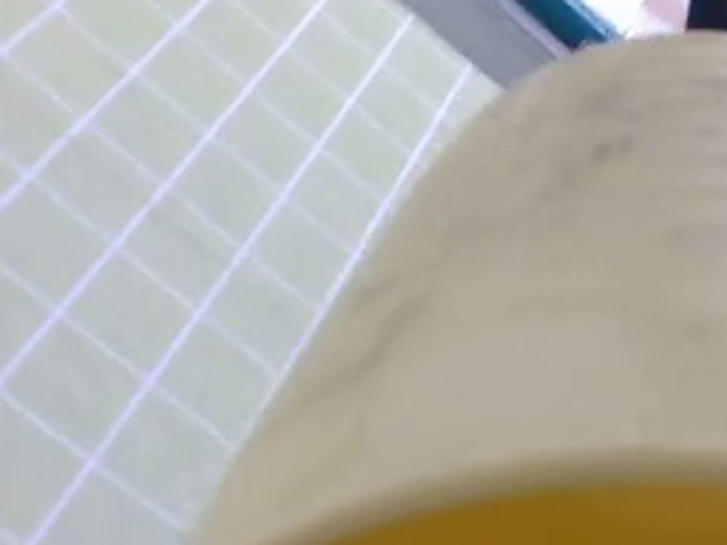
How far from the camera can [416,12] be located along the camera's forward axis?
1.007m

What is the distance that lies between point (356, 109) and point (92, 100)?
0.166m

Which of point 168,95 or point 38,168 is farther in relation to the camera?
point 168,95

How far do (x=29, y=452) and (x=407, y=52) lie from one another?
40.3 cm

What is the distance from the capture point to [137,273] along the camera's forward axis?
0.671 m

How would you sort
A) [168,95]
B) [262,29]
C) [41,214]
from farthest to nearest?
[262,29] > [168,95] > [41,214]

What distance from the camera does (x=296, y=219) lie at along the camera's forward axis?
75.7cm

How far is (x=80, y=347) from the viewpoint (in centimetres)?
62.7

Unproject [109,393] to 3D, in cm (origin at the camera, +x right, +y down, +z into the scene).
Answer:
(-9.0, 4.3, 62.1)

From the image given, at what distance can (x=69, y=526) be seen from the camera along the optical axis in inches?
22.45

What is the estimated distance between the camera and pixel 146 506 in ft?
1.953

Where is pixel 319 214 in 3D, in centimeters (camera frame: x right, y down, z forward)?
(-1.9, -2.6, 77.1)

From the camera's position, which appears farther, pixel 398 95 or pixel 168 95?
pixel 398 95

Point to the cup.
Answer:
(719, 466)

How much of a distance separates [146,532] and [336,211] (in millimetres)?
233

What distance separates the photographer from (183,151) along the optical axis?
73.8 centimetres

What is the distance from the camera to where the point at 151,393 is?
2.078 ft
